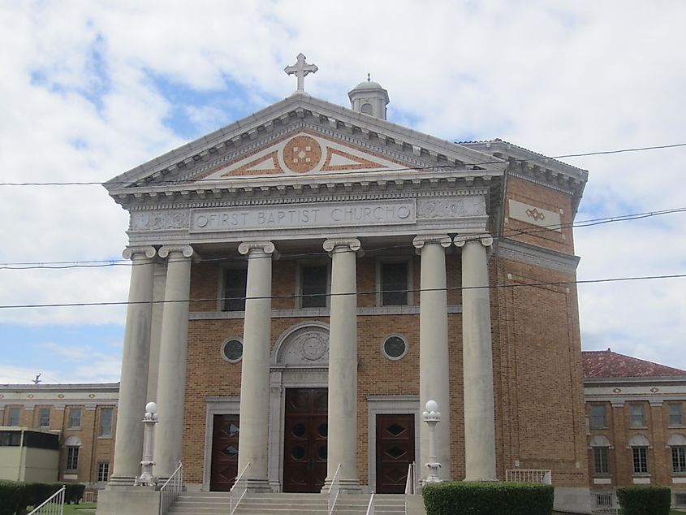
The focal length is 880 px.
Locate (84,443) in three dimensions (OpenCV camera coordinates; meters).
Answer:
(-17.25, 12.36, 58.94)

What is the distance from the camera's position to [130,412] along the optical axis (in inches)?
1100

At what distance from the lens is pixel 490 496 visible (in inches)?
832

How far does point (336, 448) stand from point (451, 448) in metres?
4.89

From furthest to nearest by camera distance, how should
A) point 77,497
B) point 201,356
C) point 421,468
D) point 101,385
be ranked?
point 101,385, point 77,497, point 201,356, point 421,468

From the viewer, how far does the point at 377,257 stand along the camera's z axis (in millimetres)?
31094

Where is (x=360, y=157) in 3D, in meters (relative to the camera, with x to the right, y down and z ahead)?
(0.56, -3.28, 28.91)

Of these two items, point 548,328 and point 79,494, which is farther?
point 79,494

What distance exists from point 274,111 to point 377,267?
6.48 meters

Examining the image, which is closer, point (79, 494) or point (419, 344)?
point (419, 344)

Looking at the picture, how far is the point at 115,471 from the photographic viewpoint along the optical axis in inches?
1078

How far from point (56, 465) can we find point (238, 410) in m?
32.3

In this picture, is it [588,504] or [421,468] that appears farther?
[588,504]

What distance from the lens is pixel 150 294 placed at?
29047 millimetres

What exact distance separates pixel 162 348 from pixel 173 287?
2.01 m

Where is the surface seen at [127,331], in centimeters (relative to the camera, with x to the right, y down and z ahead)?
(-700, 238, 2867)

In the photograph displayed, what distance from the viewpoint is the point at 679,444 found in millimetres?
50406

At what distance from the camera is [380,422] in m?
30.1

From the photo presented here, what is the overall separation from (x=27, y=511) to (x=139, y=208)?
10.3 metres

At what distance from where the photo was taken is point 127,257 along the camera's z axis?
29422 millimetres

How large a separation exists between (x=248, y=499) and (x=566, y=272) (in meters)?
16.9

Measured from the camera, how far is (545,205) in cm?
3656

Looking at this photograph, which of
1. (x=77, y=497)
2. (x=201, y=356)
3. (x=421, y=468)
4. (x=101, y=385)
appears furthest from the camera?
(x=101, y=385)
